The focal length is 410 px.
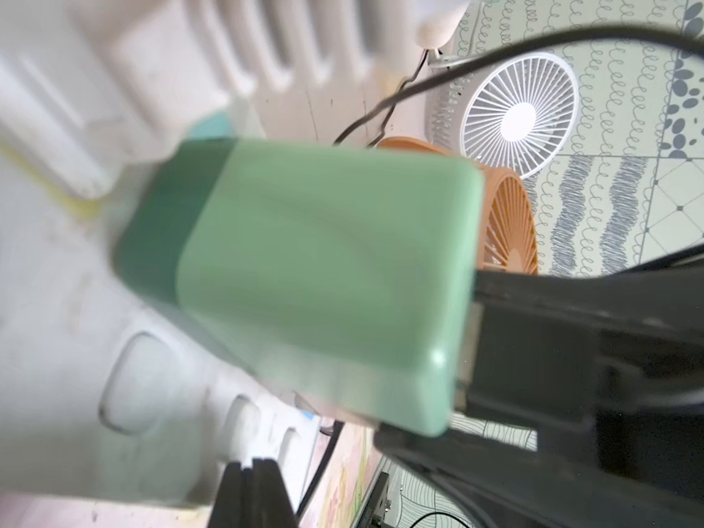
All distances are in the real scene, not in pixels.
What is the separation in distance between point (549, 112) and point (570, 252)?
0.865 feet

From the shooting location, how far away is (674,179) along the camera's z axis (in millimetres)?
662

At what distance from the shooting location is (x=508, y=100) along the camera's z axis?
0.478 meters

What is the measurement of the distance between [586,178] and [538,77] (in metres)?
0.261

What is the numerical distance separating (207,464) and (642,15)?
30.85 inches

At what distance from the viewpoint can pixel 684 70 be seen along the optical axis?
651 millimetres

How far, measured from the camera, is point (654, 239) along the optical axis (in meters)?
0.673

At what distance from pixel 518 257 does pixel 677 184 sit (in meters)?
0.494

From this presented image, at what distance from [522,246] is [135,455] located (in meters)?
0.274

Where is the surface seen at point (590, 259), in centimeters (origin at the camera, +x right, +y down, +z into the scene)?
(32.7, -0.8, 69.5)

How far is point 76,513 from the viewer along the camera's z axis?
0.296 feet

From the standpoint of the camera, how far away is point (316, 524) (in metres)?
0.295

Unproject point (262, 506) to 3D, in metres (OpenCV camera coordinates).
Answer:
(-0.018, 0.043, 0.078)

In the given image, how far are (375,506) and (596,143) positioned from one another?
1.814 feet

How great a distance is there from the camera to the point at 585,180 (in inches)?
27.04

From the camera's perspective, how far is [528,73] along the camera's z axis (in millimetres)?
470

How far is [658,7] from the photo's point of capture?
0.651 m

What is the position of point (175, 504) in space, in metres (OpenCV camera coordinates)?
(-0.037, 0.047, 0.080)
